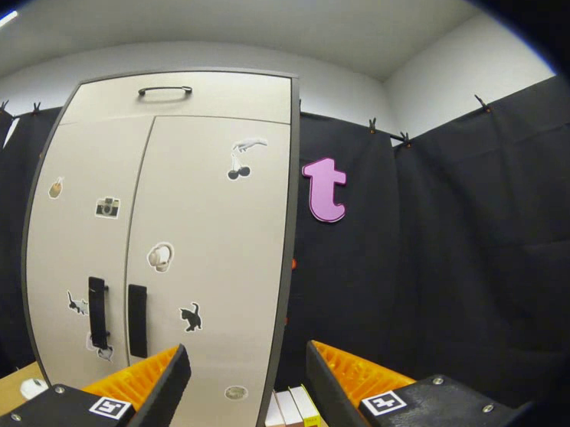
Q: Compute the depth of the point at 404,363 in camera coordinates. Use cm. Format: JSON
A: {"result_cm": 77.2}
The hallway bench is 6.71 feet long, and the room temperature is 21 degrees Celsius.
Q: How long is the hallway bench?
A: 6.71 feet
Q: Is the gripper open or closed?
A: It is open.
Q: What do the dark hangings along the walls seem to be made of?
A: Black fabric
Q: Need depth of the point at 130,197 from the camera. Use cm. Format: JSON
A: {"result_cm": 36.0}
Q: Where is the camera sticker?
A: The camera sticker is on the left door of the cabinet.
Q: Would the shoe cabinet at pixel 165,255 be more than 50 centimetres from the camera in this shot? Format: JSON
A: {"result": false}
